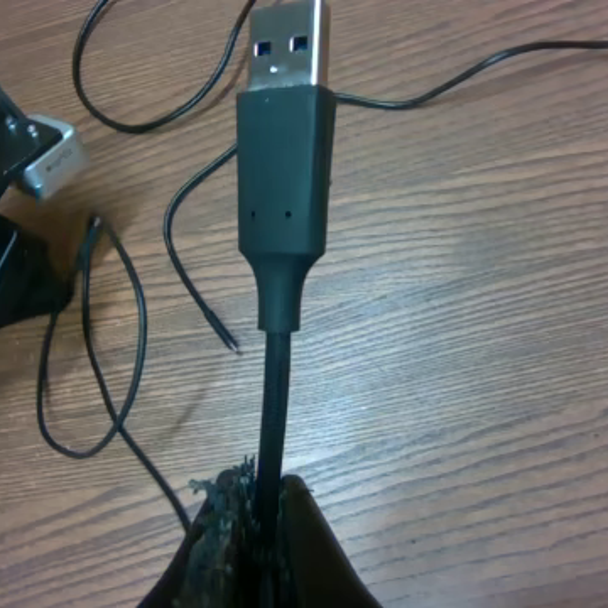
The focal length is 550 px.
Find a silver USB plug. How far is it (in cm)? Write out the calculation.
Location: (287, 26)
Edges: (252, 45), (328, 45)
Size in the image = 328 - 252 = 76 px
Real size ≈ 1.3 cm
Distance = focal length * real size / size in the image = 550 * 1.3 / 76 = 9.4 cm
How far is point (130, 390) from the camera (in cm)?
36.5
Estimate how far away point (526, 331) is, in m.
0.335
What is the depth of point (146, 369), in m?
0.368
